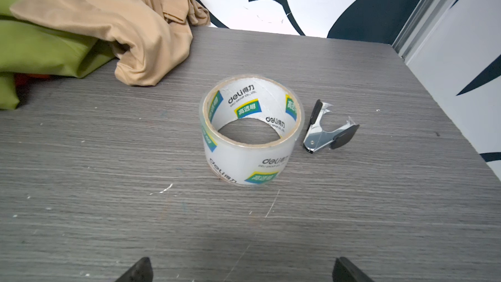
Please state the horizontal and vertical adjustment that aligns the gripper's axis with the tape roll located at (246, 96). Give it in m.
The in-plane displacement from the gripper axis to the tape roll located at (246, 96) amounts to 0.003m to the right and 0.054m up.

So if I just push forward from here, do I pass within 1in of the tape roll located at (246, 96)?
no

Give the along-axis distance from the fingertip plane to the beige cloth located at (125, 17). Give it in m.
Depth-wise, along the approach, the beige cloth located at (125, 17) lies in front of the fingers by 0.197m.

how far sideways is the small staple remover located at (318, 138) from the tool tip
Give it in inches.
For the fingers to line up with the small staple remover located at (318, 138), the hand should shift 3.0in to the right.

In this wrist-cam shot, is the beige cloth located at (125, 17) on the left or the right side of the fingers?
Compared with the jaws, the beige cloth located at (125, 17) is off to the left.

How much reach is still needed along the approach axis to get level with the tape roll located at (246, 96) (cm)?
In the pointing direction, the distance still to close between the jaws and the tape roll located at (246, 96) is 13.7cm.

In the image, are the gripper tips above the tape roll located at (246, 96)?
No.

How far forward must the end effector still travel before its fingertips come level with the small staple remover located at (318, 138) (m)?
Along where the gripper points, the separation between its tips and the small staple remover located at (318, 138) is 0.116m.

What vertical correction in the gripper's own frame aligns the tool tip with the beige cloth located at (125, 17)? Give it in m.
The TCP, moving up or down in the tool frame to center on the beige cloth located at (125, 17), needs to go 0.126m up.

